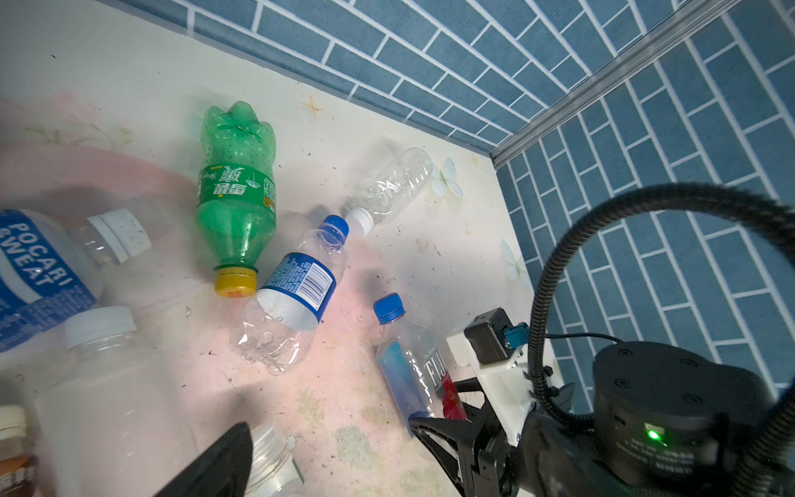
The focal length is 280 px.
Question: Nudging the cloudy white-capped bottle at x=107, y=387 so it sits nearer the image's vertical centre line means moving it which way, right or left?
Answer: right

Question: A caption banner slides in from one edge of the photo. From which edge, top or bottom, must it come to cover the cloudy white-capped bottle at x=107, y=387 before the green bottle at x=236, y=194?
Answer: bottom

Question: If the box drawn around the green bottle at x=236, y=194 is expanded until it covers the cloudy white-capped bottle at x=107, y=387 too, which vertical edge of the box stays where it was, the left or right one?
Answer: right

